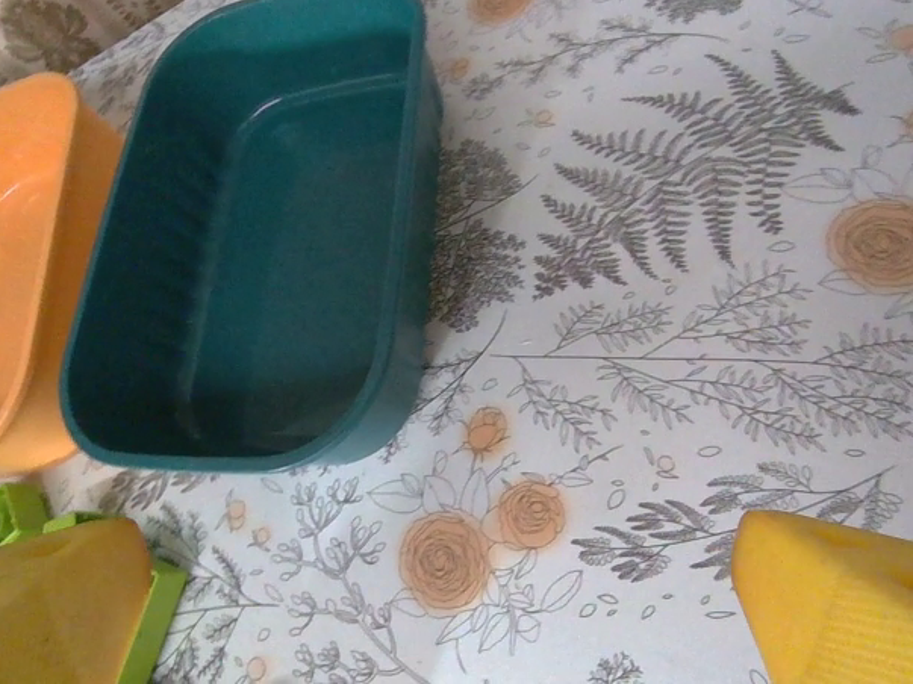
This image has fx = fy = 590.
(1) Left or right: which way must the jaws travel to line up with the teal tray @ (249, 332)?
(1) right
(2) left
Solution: (2)
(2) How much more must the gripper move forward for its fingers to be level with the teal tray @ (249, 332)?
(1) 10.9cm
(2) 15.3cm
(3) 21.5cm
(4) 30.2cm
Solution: (3)
